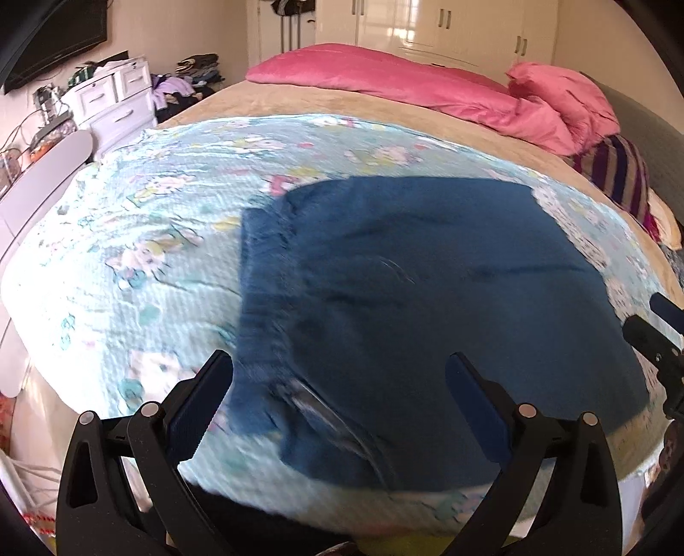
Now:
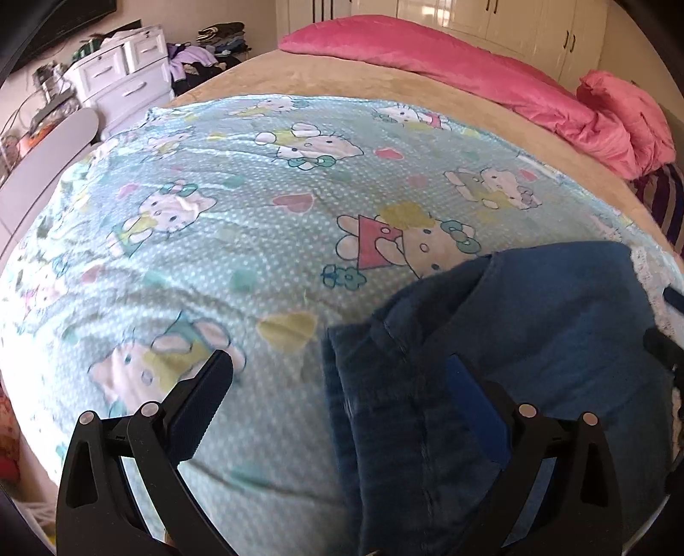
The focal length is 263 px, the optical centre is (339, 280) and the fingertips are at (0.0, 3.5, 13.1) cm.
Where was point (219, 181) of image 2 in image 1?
[198, 168]
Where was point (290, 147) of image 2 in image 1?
[242, 148]
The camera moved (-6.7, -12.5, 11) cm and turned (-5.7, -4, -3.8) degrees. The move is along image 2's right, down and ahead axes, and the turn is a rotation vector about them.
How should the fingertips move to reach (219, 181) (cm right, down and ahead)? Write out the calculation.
Match in image 1: (198, 168)
Lens distortion: too large to triangulate
Depth ≈ 22.3 cm
Right of the camera ≈ -11.6 cm
Down from the camera ≈ -9.7 cm
From the fingertips = (right, down, depth) − fingertips = (-11.6, -9.7, 22.3) − (0.0, 3.5, 13.1) = (-11.6, -13.2, 9.2) cm
Would closing now pinch that exact spot? no
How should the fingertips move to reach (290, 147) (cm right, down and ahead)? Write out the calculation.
Match in image 1: (242, 148)
Lens distortion: too large to triangulate
Depth ≈ 25.6 cm
Right of the camera ≈ -5.4 cm
Down from the camera ≈ -14.5 cm
From the fingertips = (right, down, depth) − fingertips = (-5.4, -14.5, 25.6) − (0.0, 3.5, 13.1) = (-5.4, -18.0, 12.5) cm
Would closing now pinch that exact spot? no
